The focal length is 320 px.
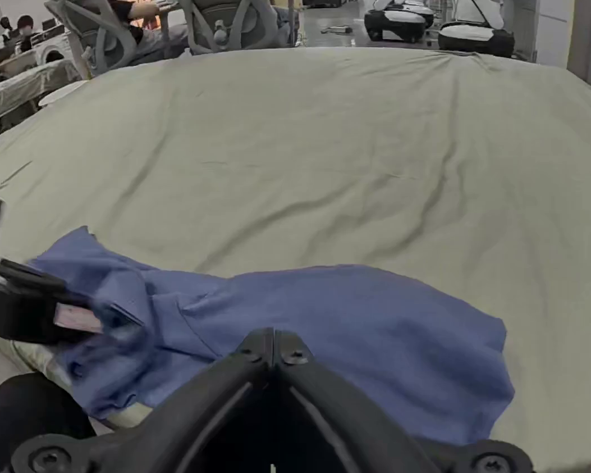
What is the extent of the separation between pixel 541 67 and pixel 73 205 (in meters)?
1.324

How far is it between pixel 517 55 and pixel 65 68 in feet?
13.550

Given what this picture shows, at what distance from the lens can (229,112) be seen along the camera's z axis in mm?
588

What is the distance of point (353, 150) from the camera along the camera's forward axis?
0.441m

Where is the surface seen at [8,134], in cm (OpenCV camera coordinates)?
(-98.2, -31.0, 75.2)

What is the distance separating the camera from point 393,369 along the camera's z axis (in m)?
0.147

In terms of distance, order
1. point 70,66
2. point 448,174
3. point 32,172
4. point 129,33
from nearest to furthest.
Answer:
point 448,174, point 32,172, point 129,33, point 70,66

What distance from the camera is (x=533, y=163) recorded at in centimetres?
38.3

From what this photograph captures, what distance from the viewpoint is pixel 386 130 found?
479 millimetres

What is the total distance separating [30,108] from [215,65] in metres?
1.587

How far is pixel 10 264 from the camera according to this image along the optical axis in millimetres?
184

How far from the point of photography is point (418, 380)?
0.143 metres

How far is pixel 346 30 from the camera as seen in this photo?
361.7cm

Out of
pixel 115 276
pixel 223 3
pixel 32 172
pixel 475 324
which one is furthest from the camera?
pixel 223 3

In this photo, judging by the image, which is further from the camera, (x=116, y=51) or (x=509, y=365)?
(x=116, y=51)

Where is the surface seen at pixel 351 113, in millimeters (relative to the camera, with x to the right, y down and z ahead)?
(101, -216, 534)

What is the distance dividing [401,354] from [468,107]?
571mm

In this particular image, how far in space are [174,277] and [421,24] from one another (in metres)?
3.762

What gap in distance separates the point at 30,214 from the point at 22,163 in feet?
0.917

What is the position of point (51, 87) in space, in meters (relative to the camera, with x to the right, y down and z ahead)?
(-1.633, -0.942, 1.549)

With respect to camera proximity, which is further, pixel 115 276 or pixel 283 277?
pixel 115 276

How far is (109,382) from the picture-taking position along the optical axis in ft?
0.640

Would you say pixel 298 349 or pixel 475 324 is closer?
pixel 298 349
